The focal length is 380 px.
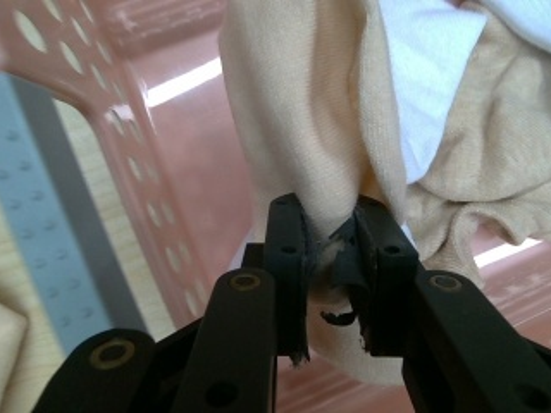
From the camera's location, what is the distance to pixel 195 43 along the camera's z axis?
155mm

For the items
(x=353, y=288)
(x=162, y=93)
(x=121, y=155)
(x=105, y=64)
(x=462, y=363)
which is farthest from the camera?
(x=162, y=93)

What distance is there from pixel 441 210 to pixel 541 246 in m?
0.058

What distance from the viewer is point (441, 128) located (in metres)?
0.136

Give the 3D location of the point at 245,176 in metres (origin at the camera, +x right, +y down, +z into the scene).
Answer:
(-0.012, -0.012, 0.155)

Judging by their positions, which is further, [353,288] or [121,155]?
[121,155]

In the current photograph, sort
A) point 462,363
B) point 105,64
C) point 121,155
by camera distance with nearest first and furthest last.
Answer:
point 462,363, point 121,155, point 105,64

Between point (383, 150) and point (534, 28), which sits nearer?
point (383, 150)

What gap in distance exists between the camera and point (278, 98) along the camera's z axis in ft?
0.285

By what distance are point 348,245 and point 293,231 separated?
0.055 ft

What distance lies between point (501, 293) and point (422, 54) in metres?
0.108

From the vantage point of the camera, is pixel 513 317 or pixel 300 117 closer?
pixel 300 117

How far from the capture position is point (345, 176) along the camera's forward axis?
0.294ft

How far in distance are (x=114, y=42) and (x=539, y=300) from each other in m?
0.209

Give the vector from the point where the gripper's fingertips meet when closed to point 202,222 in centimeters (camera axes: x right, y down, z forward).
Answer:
(-4.5, -0.1, 4.1)

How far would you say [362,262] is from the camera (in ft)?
0.282

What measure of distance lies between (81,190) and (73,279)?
20 mm

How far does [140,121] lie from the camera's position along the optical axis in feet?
0.488

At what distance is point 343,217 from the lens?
9.2 cm

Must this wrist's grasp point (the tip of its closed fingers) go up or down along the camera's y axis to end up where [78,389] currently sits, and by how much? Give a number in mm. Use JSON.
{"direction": "down", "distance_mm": 17}

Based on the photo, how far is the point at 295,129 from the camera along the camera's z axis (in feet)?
0.284

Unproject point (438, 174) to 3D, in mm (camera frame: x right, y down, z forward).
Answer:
(63, -12, 141)

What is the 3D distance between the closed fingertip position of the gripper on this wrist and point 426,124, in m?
0.060

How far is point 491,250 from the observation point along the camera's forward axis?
6.25 inches

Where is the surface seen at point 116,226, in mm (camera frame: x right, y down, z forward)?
(-64, 8, 154)

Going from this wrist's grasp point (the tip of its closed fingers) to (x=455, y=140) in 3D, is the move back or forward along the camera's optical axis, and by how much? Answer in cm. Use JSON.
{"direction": "forward", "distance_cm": 2.9}

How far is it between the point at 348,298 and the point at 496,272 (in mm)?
107
